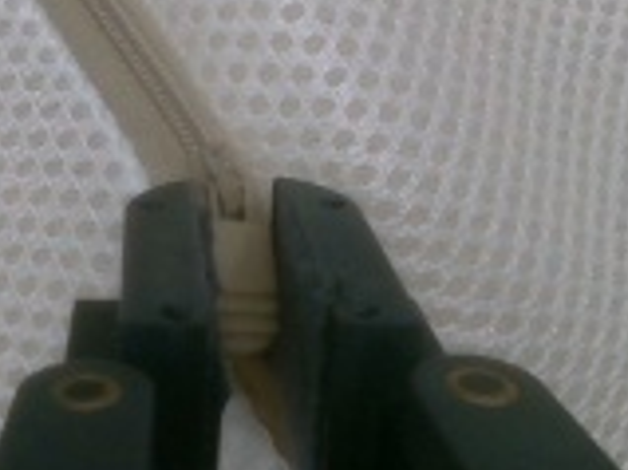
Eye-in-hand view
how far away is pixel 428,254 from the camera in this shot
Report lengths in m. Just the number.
0.115
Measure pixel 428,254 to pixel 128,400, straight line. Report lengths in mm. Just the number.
56
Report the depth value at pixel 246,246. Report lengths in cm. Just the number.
9.9
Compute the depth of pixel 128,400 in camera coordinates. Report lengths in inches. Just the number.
2.7
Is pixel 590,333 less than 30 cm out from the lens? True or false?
True
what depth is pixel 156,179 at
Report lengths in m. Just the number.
0.103
